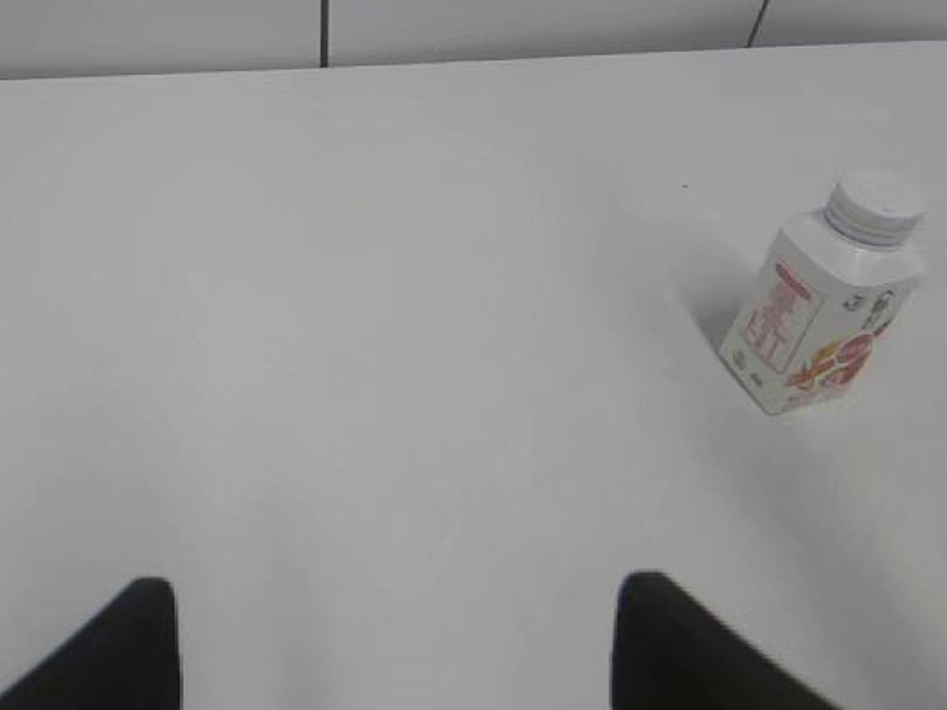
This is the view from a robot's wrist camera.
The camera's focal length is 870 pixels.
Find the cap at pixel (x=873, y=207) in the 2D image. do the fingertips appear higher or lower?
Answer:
Lower.
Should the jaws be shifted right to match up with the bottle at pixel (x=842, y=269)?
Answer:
Yes.
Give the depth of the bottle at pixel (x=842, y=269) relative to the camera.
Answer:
About 41.9 cm.
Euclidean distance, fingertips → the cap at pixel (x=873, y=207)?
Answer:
About 38.7 cm.
